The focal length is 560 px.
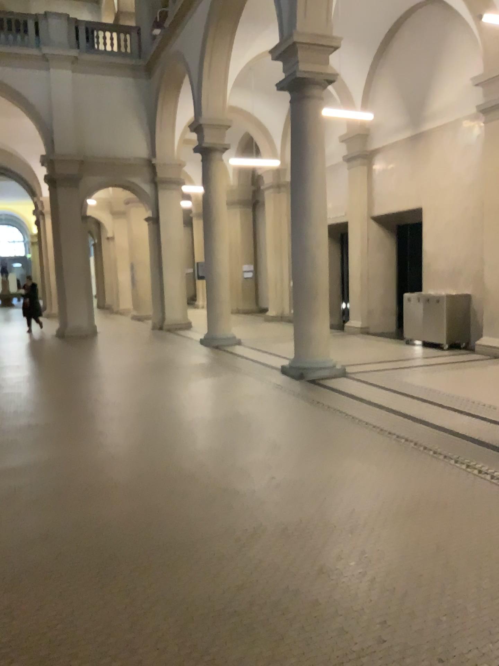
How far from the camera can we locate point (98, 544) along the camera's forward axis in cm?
330

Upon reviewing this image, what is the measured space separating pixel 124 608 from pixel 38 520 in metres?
1.26

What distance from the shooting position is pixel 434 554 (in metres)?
3.07

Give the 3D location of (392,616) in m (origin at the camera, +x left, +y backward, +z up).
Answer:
(-0.66, -2.54, -1.32)

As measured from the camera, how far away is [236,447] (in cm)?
498

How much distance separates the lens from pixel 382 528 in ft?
11.1

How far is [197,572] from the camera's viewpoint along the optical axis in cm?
295

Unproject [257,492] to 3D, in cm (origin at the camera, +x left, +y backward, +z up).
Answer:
(-6, -400, -119)

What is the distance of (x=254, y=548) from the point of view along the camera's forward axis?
3178 millimetres

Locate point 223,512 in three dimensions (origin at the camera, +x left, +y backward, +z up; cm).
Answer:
(16, -367, -123)

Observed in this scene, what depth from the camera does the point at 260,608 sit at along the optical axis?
2.62m

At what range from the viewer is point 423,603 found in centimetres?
263

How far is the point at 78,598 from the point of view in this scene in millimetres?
2756

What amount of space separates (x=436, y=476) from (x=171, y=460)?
2123mm
